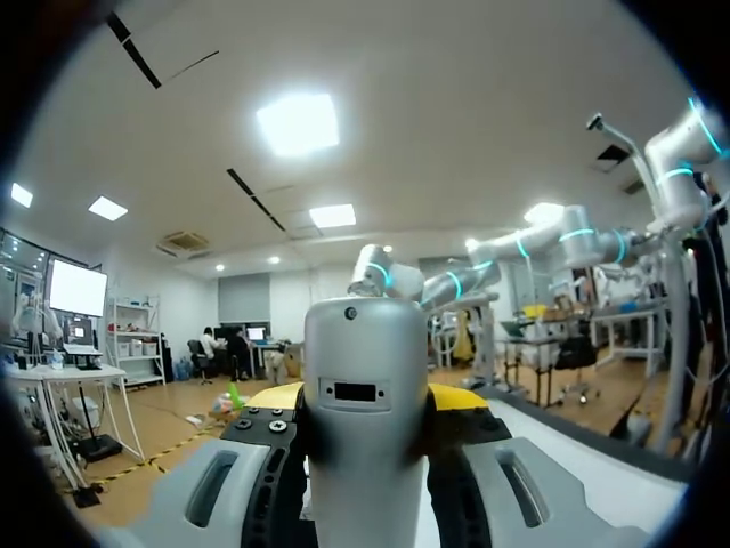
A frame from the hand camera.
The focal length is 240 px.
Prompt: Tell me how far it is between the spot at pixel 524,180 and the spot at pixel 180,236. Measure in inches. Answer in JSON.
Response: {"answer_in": 209.1}

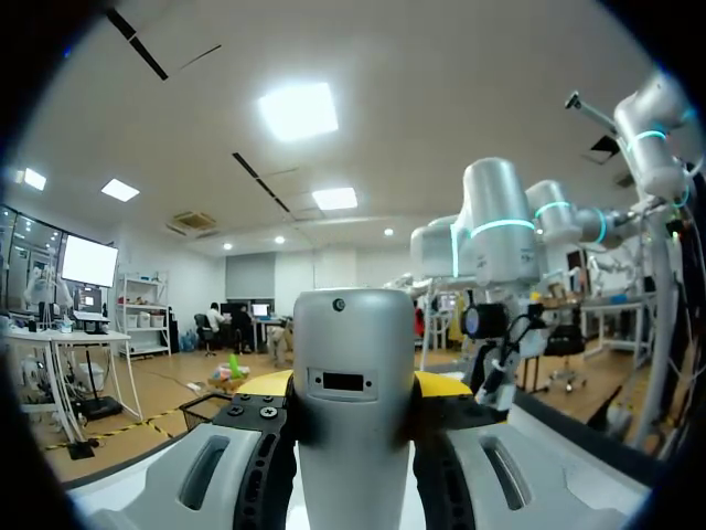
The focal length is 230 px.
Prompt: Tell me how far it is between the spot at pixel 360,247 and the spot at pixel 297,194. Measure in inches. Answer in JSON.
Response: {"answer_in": 93.7}

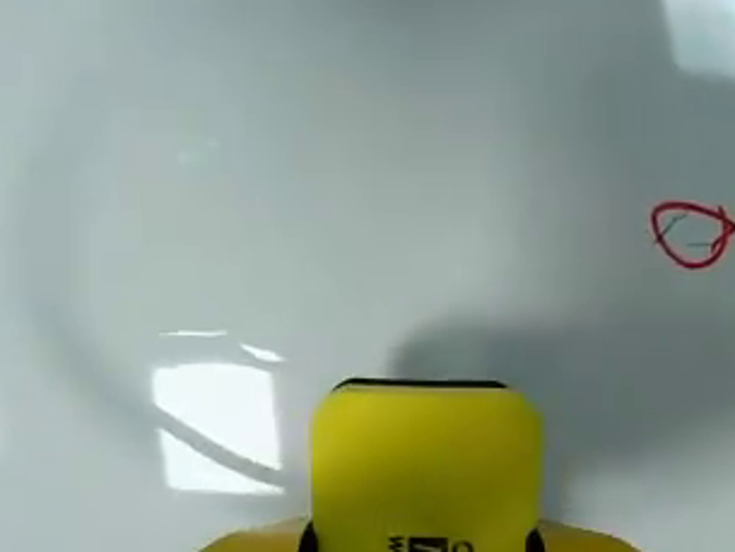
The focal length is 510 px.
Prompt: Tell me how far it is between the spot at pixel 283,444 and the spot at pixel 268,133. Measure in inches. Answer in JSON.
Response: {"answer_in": 4.0}

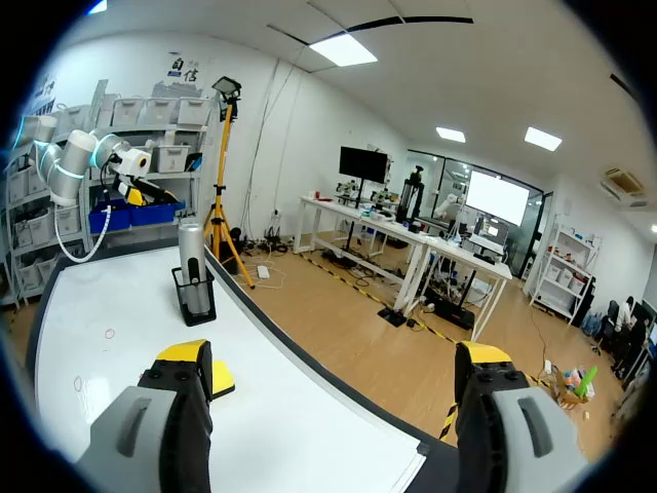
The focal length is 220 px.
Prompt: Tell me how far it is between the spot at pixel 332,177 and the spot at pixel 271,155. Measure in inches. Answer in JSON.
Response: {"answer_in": 50.1}

